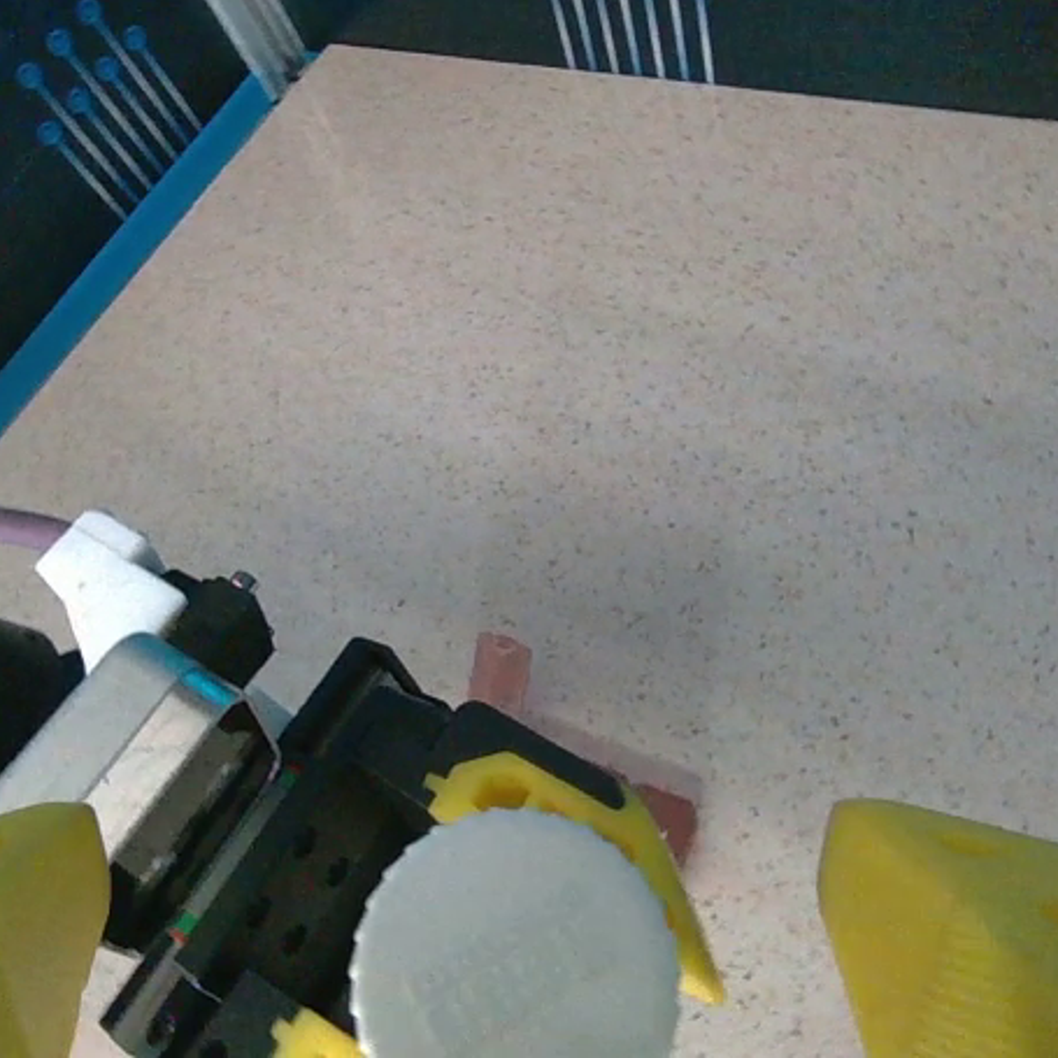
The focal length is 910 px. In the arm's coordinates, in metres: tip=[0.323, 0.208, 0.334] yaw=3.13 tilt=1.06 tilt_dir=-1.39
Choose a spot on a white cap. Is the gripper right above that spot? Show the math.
White cap: pixel (515, 940)
Spot straight below the gripper: (525, 886)
Offset right in the picture: about -0.001 m
Offset up in the picture: about -0.006 m
Picture right, in the arm's axes = (cos(yaw), sin(yaw)) = (cos(3.13), sin(3.13)) = (-1.000, 0.012)
Picture up, in the arm's axes = (-sin(yaw), cos(yaw)) = (-0.012, -1.000)
Move = offset right * picture right + offset up * picture up = -0.001 * (-1.000, 0.012) + (-0.006) * (-0.012, -1.000) = (0.001, 0.006) m
Goal = tip + move = (0.323, 0.208) + (0.001, 0.006) = (0.324, 0.214) m
Length of the move = sqrt(0.001^2 + 0.006^2) = 0.006 m
Lined up (within 0.02 m)? 0.006 < 0.02, so yes
